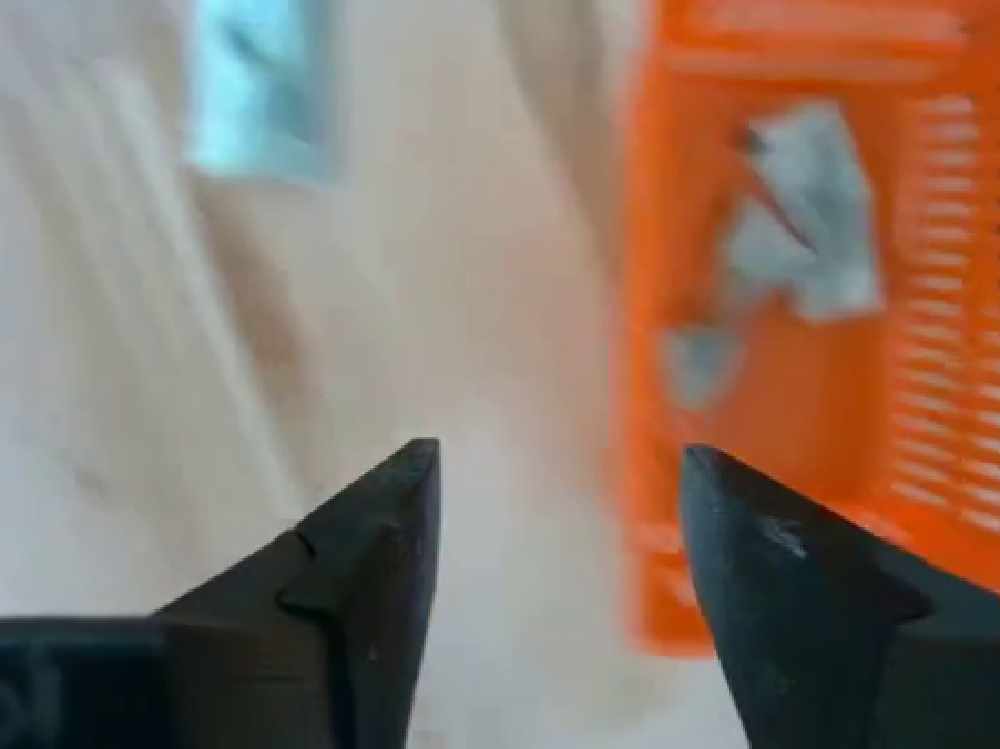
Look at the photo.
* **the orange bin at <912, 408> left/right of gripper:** right
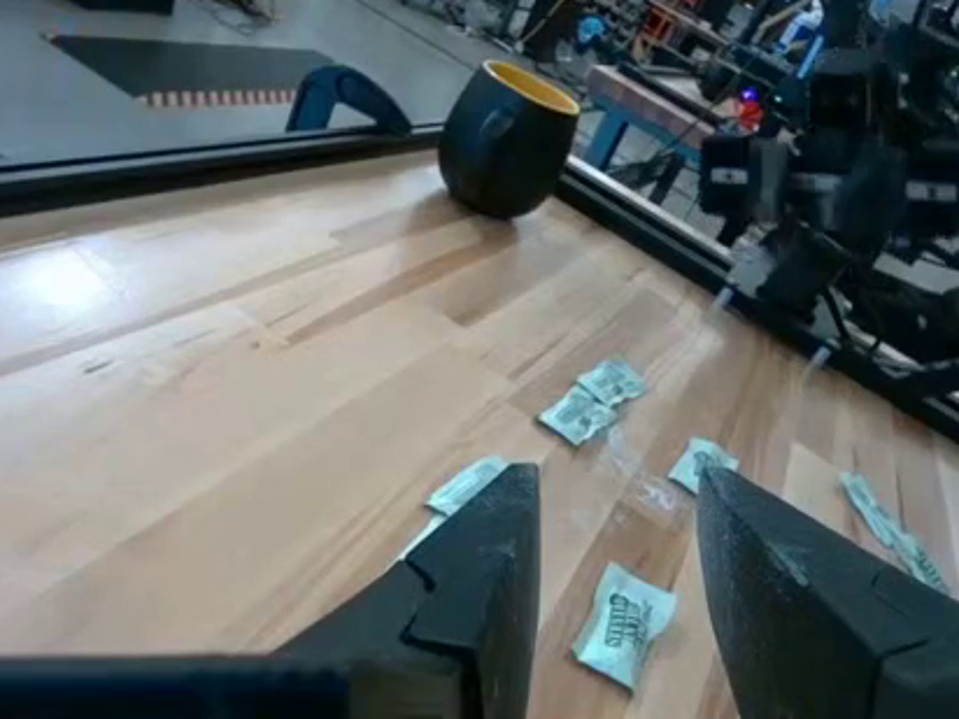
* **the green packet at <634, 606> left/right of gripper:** right
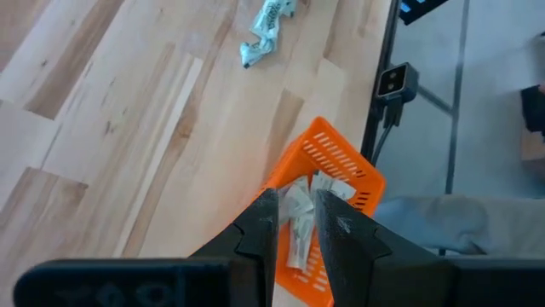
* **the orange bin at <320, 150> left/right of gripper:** right
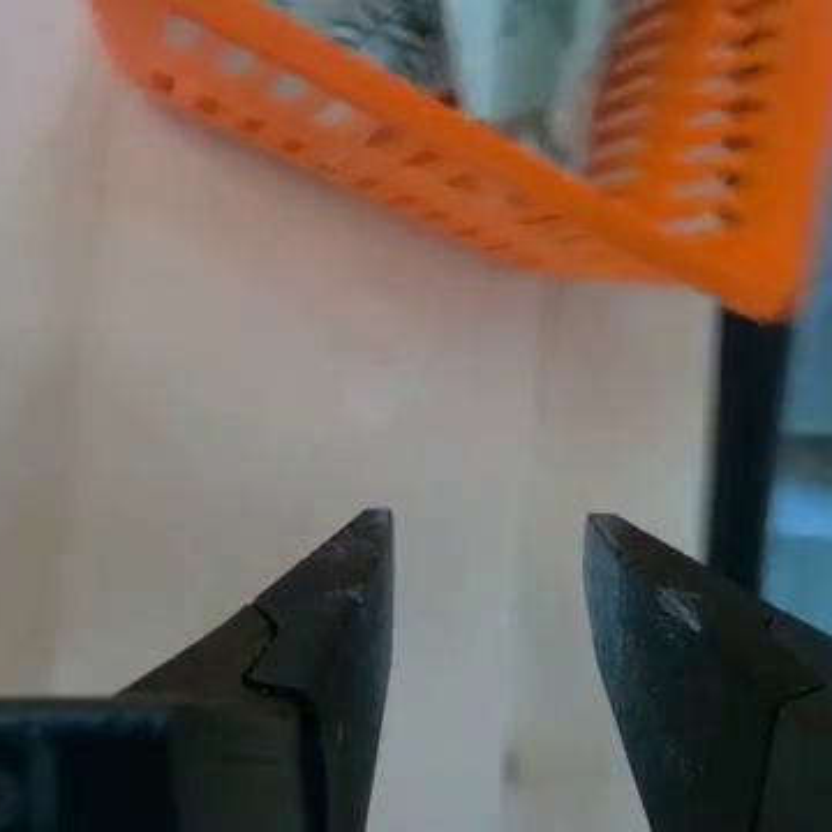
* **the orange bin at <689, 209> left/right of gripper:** right
